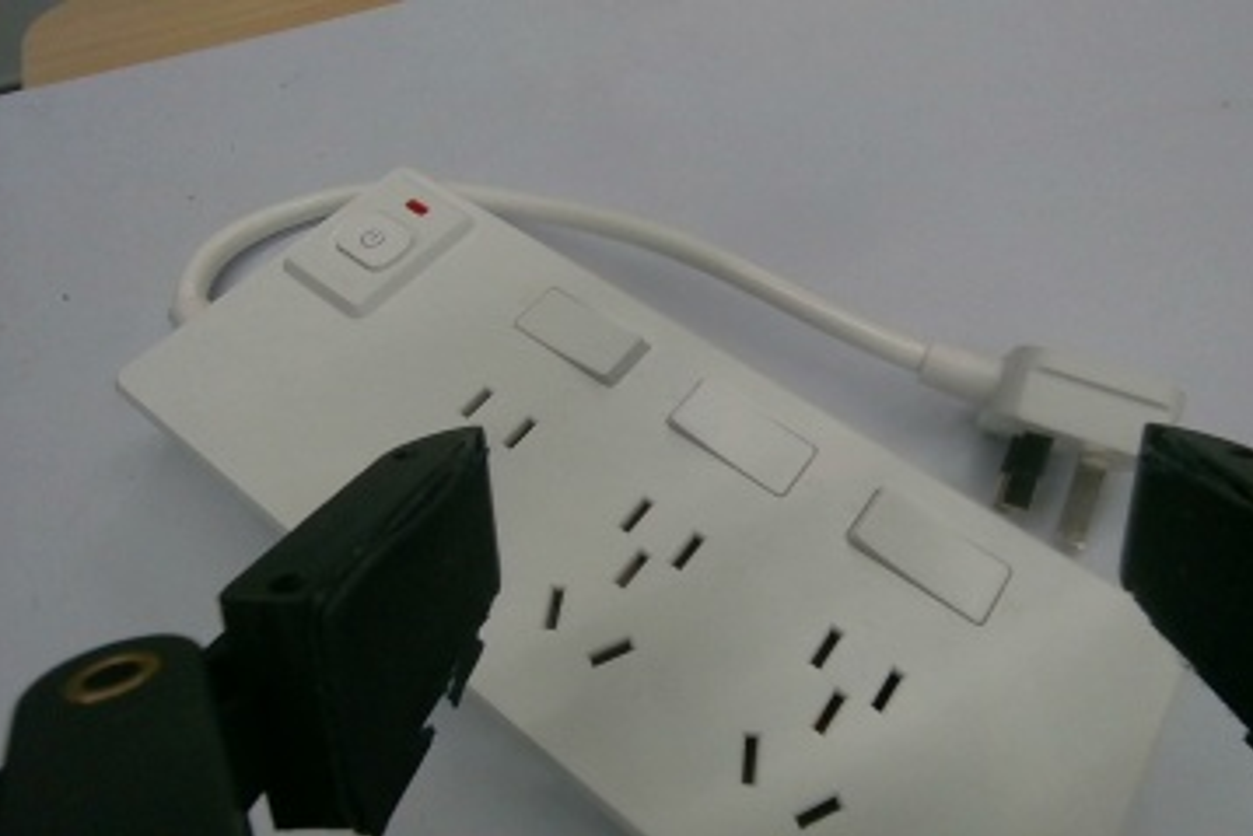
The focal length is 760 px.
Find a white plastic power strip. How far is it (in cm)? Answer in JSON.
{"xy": [803, 655], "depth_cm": 13.6}
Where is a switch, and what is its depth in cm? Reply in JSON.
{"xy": [894, 533], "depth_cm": 14.7}
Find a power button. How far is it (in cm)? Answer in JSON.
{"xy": [376, 239], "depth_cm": 18.2}
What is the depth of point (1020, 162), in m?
0.239
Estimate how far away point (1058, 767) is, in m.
0.127
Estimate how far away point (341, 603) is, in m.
0.063
